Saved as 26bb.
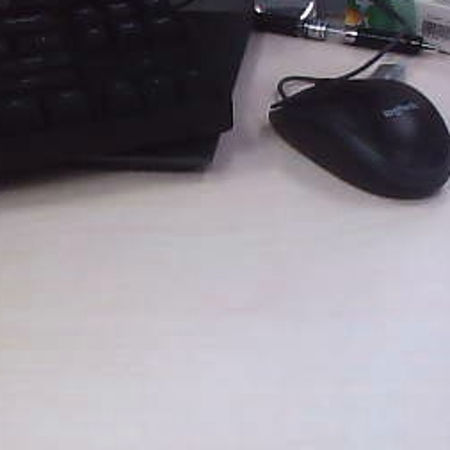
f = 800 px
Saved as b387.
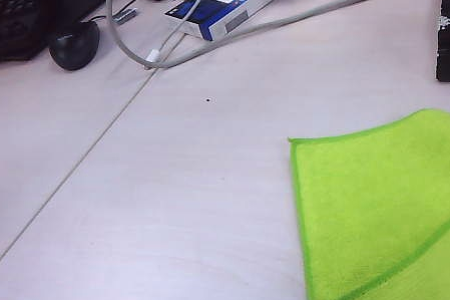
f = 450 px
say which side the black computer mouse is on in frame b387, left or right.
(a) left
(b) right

a

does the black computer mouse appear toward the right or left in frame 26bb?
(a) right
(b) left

a

